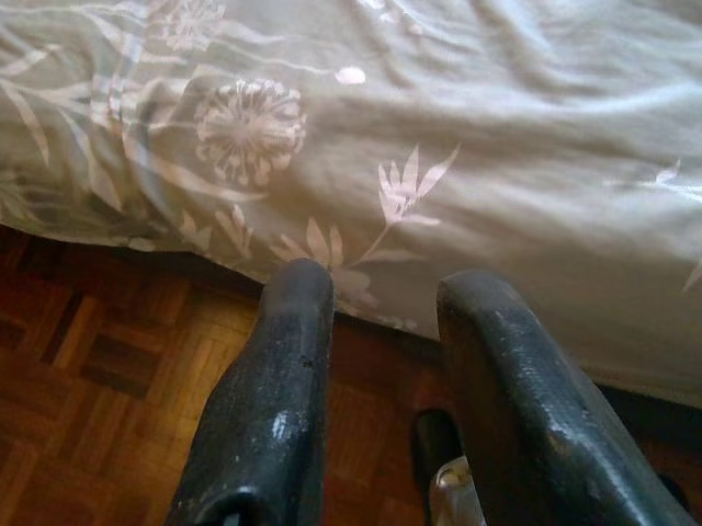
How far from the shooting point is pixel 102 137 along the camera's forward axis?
1.109 feet

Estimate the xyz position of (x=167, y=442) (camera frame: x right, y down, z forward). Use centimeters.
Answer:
(-30.1, 29.2, 71.7)

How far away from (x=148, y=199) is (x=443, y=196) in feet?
0.74

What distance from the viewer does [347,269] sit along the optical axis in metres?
0.32

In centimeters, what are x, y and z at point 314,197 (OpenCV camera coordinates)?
(-2.7, -4.5, 30.8)

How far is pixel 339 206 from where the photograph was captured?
303 millimetres

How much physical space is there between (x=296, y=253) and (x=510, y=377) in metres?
0.27

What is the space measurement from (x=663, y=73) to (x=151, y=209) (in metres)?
0.38

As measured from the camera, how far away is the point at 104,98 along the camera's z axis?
33.9 cm

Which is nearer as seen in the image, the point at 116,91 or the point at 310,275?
the point at 310,275

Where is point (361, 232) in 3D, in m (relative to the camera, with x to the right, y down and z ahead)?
(0.006, -0.020, 0.304)

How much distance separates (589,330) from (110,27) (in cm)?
42.9

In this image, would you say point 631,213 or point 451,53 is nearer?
point 631,213

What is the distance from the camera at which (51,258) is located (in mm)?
838

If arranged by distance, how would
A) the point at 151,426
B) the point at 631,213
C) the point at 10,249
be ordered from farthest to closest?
the point at 10,249 > the point at 151,426 > the point at 631,213

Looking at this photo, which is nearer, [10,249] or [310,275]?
[310,275]

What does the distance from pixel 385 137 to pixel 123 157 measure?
20.0 centimetres

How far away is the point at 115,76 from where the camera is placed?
341 millimetres

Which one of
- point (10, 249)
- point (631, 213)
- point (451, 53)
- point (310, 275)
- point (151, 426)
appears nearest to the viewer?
point (310, 275)

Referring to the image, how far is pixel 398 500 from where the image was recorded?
638 millimetres

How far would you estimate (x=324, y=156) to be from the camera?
11.98 inches

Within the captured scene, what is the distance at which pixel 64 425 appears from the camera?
747mm

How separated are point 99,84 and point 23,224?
0.778 feet
